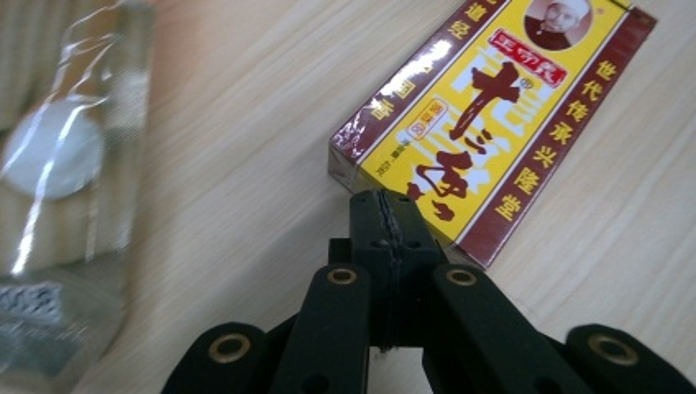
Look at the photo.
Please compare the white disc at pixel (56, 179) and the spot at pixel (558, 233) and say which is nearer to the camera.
white disc at pixel (56, 179)
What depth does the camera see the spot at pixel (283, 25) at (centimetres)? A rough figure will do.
15
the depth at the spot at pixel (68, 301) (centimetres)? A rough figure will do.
10
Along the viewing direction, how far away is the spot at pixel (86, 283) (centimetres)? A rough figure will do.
10
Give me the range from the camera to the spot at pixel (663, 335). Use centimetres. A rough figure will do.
12
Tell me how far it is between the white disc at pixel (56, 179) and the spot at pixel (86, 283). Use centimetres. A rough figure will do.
3
